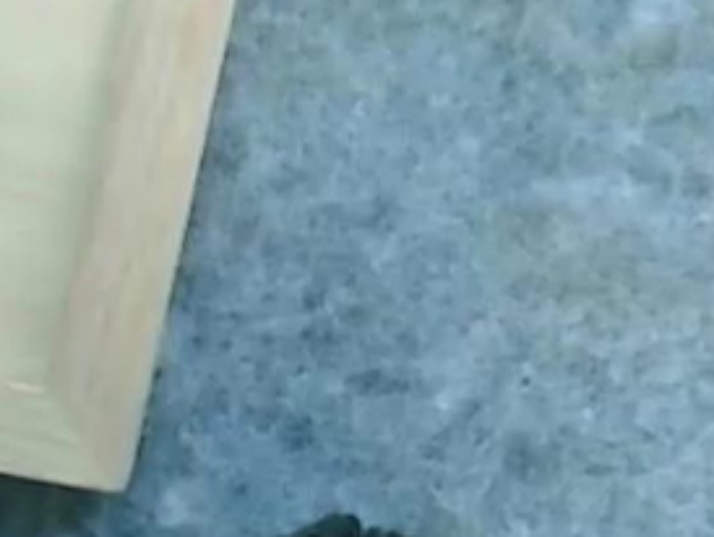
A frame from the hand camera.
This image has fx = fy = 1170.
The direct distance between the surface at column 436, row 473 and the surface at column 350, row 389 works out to 1.4 centimetres.
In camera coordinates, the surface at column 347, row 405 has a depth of 13.7 centimetres.
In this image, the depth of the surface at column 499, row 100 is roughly 14.4 centimetres.
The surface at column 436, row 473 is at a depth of 13.5 centimetres.
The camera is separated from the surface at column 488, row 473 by 13.5 centimetres.
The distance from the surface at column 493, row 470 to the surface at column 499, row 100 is 4.5 centimetres.
